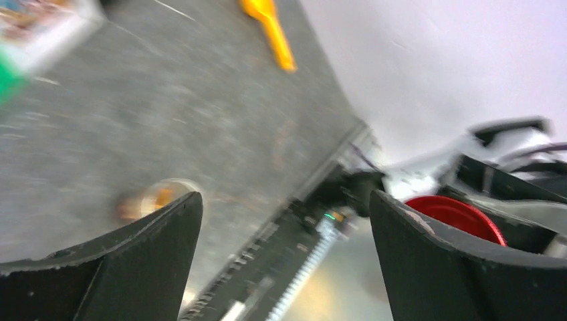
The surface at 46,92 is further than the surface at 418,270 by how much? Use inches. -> 9.1 in.
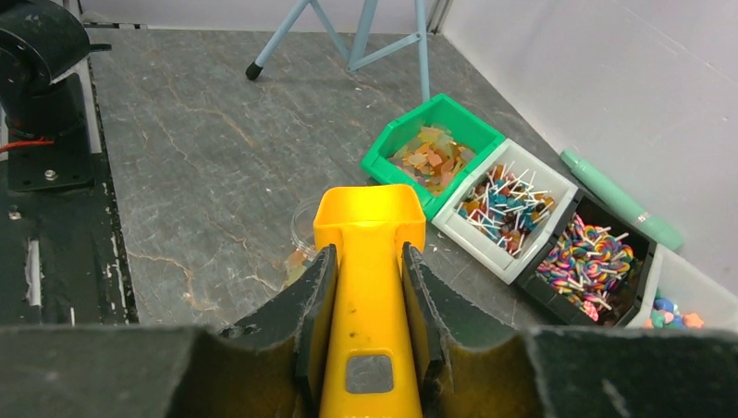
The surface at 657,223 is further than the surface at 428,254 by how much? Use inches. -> 4.6 in.
